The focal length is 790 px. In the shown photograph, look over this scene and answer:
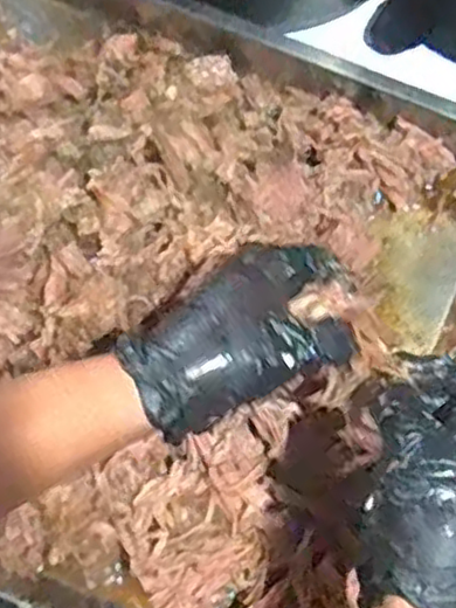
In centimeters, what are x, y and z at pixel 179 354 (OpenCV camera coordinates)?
(-2.1, 2.2, 34.9)

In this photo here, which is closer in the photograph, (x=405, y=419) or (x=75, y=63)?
(x=405, y=419)

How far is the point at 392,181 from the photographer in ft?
1.696

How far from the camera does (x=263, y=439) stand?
445 millimetres

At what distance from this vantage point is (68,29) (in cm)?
56.8

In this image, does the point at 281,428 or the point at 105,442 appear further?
the point at 281,428

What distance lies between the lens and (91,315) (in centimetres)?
41.3

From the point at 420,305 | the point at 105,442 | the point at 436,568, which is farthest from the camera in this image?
the point at 420,305

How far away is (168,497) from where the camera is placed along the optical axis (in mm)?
437

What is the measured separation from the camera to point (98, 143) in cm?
48.1

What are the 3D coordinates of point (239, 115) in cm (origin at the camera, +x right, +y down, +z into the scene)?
(0.8, -12.2, 52.0)

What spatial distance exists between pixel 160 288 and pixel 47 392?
124 mm

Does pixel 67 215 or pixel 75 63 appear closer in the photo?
pixel 67 215

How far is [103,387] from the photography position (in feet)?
1.086

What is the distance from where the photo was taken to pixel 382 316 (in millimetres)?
505

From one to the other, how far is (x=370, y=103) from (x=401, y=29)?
8.2cm

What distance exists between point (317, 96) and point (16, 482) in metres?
0.328

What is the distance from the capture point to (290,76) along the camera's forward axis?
547 millimetres

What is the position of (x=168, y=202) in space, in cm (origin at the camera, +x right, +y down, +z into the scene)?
(-3.4, -5.9, 46.7)

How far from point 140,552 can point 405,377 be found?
0.187 meters

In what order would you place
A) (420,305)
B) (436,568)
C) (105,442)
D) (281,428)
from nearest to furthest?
(436,568) → (105,442) → (281,428) → (420,305)

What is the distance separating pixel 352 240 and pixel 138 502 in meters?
0.209

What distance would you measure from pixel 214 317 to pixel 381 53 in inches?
12.05
